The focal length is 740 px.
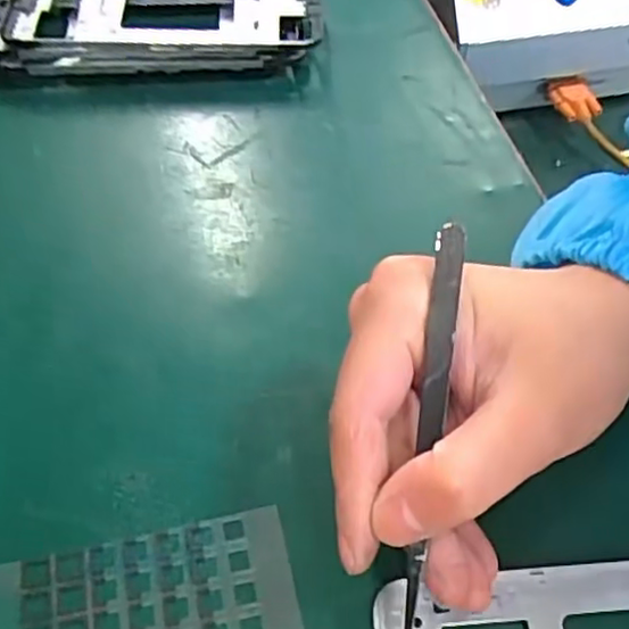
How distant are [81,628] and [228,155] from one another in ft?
0.74

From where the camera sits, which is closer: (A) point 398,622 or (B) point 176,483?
(A) point 398,622

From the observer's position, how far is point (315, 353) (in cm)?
28.4

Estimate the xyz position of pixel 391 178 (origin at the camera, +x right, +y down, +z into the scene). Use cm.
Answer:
(3.7, -6.3, 35.5)

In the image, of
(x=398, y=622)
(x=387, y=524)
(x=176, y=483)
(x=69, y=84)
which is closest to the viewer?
(x=387, y=524)

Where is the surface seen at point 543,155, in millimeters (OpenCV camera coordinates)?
(182, -125, 599)

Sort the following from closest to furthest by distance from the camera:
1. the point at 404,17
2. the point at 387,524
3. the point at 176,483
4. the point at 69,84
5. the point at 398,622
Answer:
1. the point at 387,524
2. the point at 398,622
3. the point at 176,483
4. the point at 69,84
5. the point at 404,17

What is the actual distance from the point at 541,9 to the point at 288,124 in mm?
277

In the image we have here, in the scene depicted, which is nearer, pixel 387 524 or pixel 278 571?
pixel 387 524

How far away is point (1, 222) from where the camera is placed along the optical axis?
0.33 metres

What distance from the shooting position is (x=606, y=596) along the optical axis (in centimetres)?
22.2

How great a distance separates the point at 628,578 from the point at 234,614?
0.13 meters

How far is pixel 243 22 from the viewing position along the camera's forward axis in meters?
0.41

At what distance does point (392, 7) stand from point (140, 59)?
0.494ft

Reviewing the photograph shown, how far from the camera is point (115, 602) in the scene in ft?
0.73

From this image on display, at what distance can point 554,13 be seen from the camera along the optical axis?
1.819 ft

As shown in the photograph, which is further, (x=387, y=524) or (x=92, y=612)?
(x=92, y=612)

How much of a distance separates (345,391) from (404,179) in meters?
0.18

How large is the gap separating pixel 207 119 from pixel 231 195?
0.186 feet

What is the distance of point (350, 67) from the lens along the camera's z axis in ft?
1.33

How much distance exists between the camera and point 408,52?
41.2 centimetres

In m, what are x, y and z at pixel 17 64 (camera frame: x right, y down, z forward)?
(-0.148, -0.123, 0.386)

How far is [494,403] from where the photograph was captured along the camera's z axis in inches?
7.72
